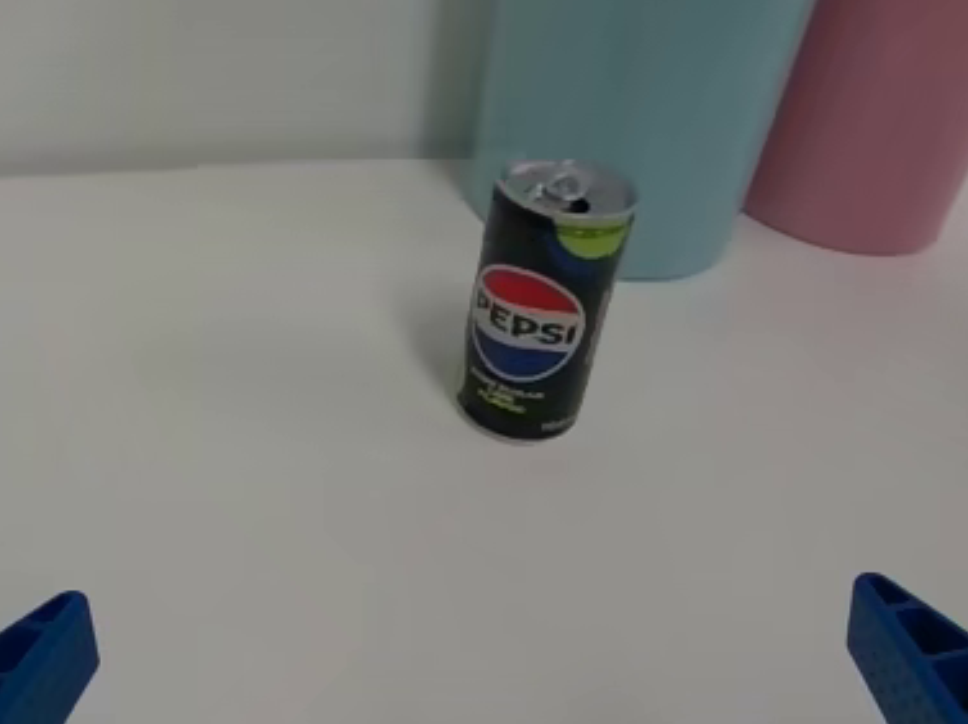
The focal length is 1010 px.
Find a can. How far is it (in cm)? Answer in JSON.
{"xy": [550, 252], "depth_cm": 34.8}
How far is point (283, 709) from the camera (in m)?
0.279
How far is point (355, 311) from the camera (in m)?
0.457
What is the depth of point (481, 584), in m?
0.330
